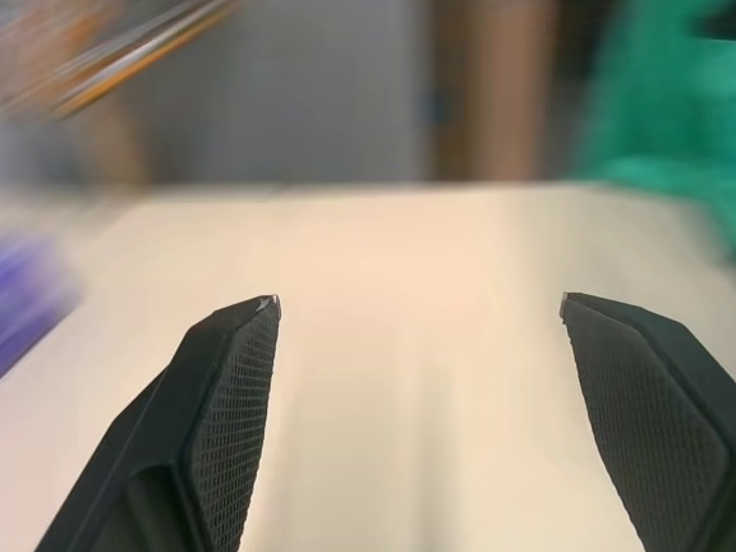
Farther one, the point at <13, 362> or the point at <201, 520>?
A) the point at <201, 520> B) the point at <13, 362>
B) the point at <13, 362>
Which is the more distant of the point at <132, 58> and the point at <630, 410>?
A) the point at <132, 58> B) the point at <630, 410>
A) the point at <132, 58>
Which one is farther, camera-wise: the point at <111, 64> or the point at <458, 472>?
A) the point at <458, 472> B) the point at <111, 64>
B) the point at <111, 64>
I'd like the distance from the camera to the point at <440, 418>.
A) 13.1 cm B) 93.9 cm C) 25.3 cm D) 48.7 cm
C) 25.3 cm
